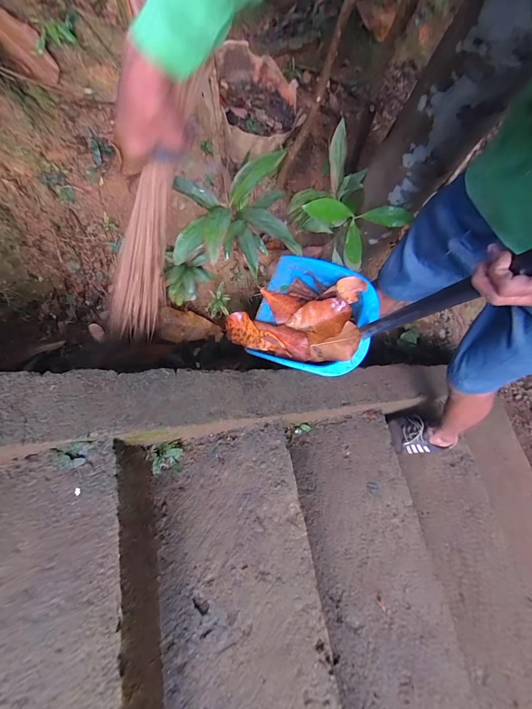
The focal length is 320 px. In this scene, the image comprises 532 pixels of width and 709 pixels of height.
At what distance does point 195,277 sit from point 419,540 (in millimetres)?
808

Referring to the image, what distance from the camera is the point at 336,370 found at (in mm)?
744

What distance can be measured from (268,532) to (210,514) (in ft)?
0.398

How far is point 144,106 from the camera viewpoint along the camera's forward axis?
342 mm

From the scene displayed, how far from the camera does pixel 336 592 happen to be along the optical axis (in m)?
0.740

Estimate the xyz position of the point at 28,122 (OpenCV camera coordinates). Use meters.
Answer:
(-0.571, -0.559, 0.769)

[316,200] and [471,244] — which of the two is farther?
[316,200]

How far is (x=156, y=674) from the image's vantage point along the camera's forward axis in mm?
522

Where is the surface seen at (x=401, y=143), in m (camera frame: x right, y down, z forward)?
(0.277, -0.432, 0.654)

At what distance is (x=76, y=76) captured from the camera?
854 mm

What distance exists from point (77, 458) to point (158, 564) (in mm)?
271

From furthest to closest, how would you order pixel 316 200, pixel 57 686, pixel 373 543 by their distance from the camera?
pixel 373 543 > pixel 316 200 > pixel 57 686

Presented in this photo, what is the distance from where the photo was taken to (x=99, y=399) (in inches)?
20.33

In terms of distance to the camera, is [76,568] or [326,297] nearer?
[76,568]

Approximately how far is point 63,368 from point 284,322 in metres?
0.594

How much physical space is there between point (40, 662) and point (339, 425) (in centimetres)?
71.0

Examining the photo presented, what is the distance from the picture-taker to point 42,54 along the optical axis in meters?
0.796

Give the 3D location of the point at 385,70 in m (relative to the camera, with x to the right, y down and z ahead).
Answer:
(0.409, -0.975, 1.098)

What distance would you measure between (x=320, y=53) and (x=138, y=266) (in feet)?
3.279

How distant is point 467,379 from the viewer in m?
0.622

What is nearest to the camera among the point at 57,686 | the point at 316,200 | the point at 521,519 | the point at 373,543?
the point at 57,686

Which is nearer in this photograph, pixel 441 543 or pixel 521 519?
pixel 441 543

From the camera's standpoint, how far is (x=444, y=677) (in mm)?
674
